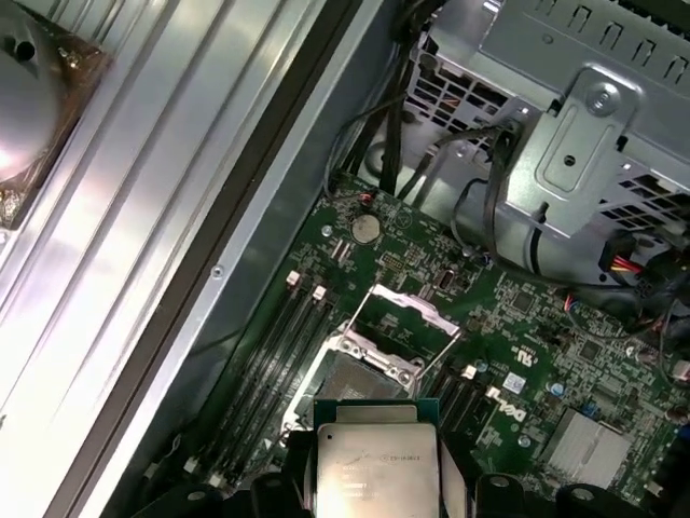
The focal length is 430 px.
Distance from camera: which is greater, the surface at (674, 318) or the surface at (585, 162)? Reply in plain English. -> Of the two, the surface at (674, 318) and the surface at (585, 162), the farther is the surface at (674, 318).
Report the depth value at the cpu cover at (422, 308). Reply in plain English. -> In camera coordinates, the cpu cover at (422, 308) has a depth of 25.5 cm.
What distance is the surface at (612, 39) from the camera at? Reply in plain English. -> The depth at the surface at (612, 39) is 22.2 cm.
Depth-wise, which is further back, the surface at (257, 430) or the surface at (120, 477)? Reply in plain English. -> Out of the surface at (257, 430) and the surface at (120, 477), the one further from the camera is the surface at (257, 430).
